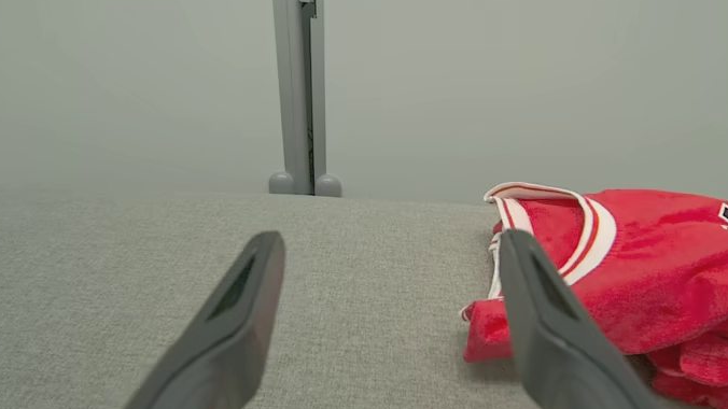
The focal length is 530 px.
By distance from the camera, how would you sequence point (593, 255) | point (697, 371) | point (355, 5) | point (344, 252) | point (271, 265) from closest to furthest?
1. point (271, 265)
2. point (697, 371)
3. point (593, 255)
4. point (344, 252)
5. point (355, 5)

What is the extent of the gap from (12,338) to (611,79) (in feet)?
2.358

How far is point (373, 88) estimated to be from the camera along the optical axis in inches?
29.72

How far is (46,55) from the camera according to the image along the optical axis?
777 mm

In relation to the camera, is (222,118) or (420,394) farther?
(222,118)

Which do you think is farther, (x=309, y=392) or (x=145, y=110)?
(x=145, y=110)

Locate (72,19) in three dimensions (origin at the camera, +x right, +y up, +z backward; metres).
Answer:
(-0.406, 0.258, -0.751)

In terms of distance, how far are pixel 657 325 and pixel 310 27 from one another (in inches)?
24.14

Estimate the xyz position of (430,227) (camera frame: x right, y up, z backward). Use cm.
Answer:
(5.3, -1.9, -42.4)

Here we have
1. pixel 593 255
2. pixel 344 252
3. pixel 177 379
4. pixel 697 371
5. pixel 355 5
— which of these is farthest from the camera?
pixel 355 5

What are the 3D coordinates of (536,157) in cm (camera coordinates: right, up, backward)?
(25.4, 6.9, -77.7)

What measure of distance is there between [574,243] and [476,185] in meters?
0.495

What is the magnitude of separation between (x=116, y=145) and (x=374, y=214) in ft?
1.832

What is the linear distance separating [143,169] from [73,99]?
141mm

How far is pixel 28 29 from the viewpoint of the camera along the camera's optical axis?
0.762m

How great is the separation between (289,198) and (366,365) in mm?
222

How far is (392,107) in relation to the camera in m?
0.764

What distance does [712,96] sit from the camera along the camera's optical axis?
711 millimetres

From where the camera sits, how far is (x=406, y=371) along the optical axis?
27.3 centimetres

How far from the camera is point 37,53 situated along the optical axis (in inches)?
30.61

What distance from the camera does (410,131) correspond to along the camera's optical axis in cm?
77.9

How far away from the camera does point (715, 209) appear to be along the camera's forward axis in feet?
1.018

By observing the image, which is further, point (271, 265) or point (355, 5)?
point (355, 5)
